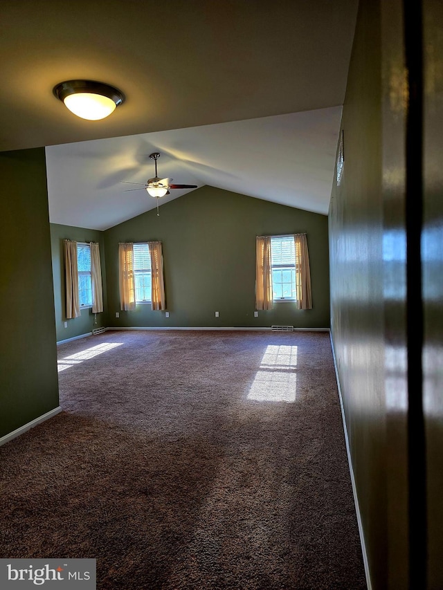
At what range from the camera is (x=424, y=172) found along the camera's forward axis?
657 mm

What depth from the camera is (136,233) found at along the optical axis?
867cm

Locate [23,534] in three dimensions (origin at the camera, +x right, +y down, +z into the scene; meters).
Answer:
(-1.00, 1.21, 1.84)

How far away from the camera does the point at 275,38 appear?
163 cm

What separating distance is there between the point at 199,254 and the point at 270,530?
6843 mm

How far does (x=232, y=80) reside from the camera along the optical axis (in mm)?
2000

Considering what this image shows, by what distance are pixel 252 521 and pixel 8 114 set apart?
2.80m

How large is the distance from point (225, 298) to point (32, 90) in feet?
21.1

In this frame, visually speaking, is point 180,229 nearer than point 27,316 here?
No

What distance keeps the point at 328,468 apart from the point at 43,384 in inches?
101

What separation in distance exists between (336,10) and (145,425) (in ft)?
10.1

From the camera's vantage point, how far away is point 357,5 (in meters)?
1.43

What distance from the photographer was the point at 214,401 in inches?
146

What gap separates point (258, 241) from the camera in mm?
7891

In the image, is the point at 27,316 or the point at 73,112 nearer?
the point at 73,112

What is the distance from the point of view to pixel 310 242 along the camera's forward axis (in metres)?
7.69

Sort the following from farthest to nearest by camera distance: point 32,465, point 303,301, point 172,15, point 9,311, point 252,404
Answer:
point 303,301 > point 252,404 > point 9,311 > point 32,465 > point 172,15

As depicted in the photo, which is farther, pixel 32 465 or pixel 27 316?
pixel 27 316

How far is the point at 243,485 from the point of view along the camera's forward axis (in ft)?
7.26

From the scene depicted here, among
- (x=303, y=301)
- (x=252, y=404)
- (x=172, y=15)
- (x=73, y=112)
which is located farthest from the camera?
(x=303, y=301)

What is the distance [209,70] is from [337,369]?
3.39m

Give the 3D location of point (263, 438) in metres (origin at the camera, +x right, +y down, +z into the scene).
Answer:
(0.33, 1.12, 2.84)

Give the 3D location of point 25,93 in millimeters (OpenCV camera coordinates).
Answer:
(-1109, -1139, 2068)
